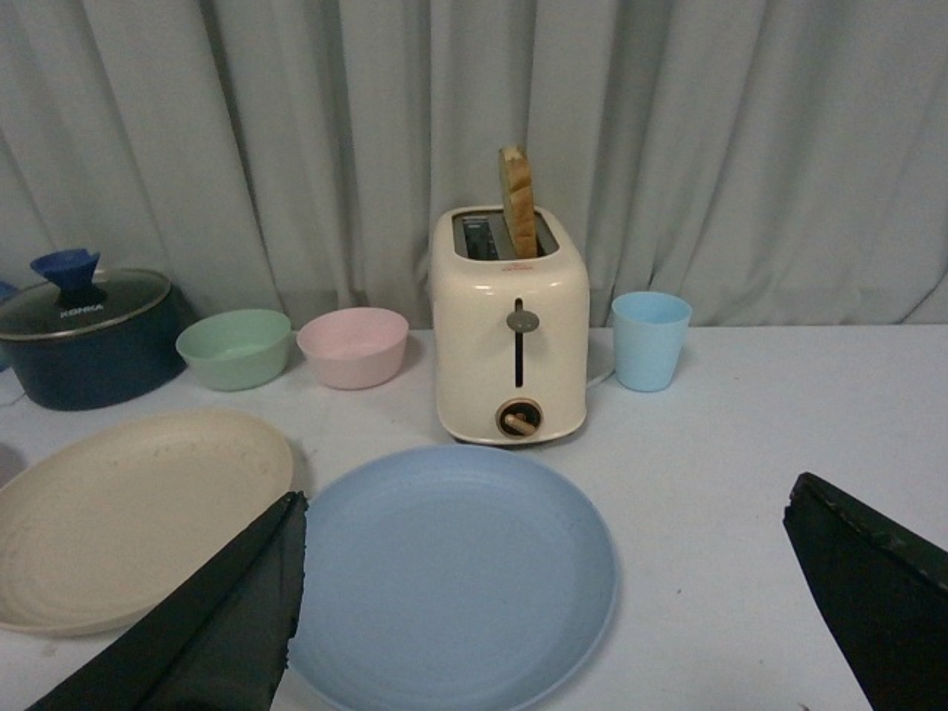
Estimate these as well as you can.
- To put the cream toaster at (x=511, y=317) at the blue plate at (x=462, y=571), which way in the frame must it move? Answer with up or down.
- down
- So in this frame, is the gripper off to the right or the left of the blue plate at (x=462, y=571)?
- right
